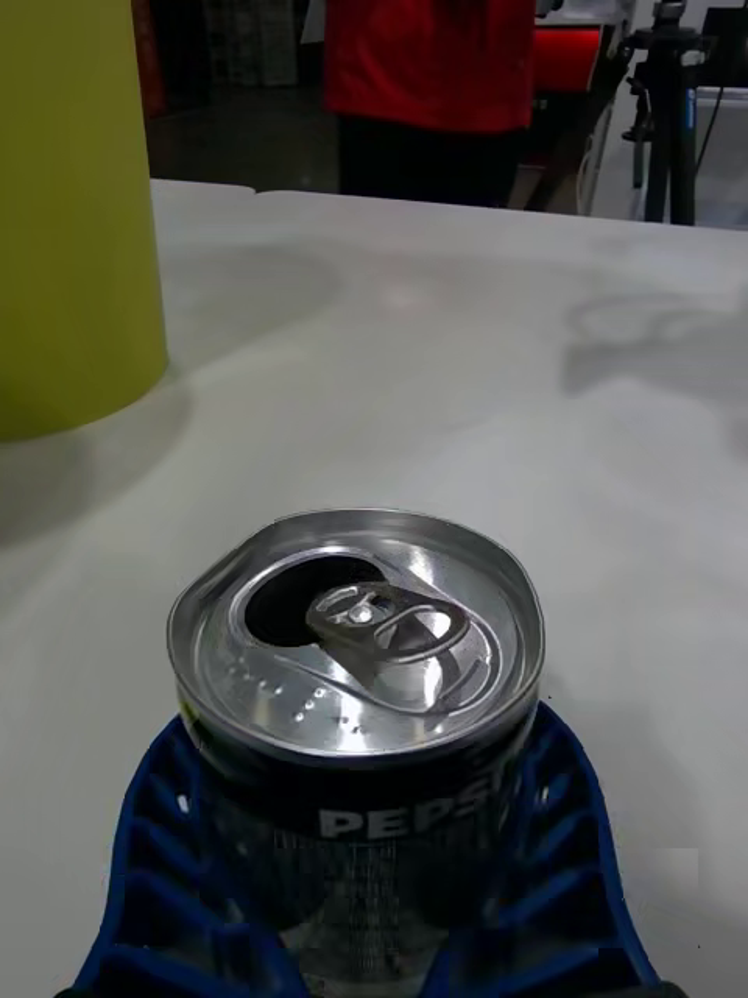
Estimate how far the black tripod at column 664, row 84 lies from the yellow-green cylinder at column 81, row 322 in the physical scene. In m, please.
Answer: 1.084 m.
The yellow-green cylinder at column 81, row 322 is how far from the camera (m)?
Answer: 0.299 m.
